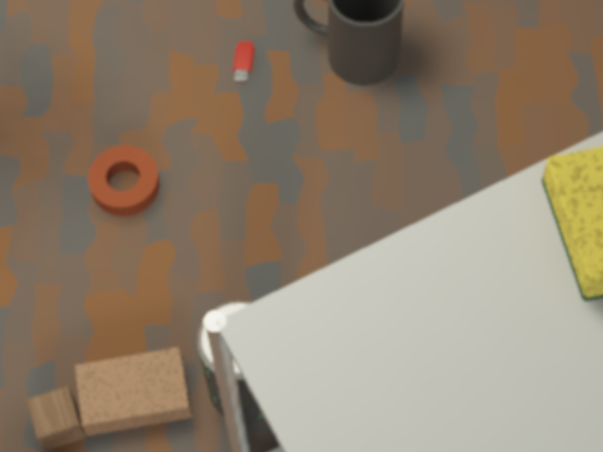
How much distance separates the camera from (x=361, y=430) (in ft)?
2.689

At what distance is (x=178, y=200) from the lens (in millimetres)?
1263

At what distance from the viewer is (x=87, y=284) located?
1226mm

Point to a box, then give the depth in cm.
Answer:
(132,390), 115.0 cm

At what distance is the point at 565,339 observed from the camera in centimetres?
84.3

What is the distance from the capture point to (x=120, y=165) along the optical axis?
4.158 feet

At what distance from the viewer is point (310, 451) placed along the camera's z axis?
0.814 m

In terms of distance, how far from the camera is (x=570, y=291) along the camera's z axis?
0.857 meters
